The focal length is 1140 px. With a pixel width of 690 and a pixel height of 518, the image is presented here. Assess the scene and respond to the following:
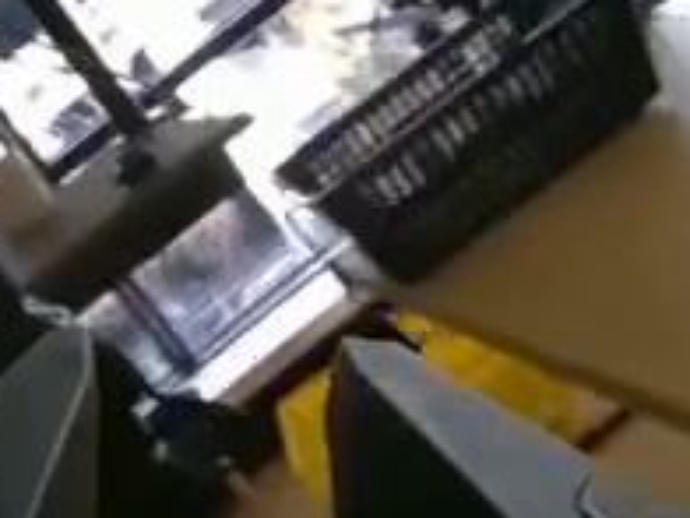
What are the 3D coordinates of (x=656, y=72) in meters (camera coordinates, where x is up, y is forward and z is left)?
(0.076, 0.493, -0.122)

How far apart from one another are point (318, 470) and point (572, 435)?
13.2 cm

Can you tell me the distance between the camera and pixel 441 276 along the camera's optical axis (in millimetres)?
466

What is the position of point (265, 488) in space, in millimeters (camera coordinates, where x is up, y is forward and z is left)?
(-149, 763, 55)

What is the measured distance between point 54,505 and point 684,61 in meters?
0.476

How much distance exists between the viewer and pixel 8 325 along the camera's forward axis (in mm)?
722

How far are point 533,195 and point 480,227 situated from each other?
24 mm

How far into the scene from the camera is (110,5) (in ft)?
10.696

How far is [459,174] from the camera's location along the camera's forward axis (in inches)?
19.25

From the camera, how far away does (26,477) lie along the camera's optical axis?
0.072 meters

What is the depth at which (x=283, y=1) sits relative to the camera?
3.338m

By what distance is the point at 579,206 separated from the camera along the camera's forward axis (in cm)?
44.5

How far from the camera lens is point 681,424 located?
0.305 meters

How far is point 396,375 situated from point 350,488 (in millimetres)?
11

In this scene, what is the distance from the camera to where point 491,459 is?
8.2 centimetres

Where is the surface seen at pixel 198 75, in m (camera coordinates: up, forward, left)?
(0.540, 3.341, 0.437)
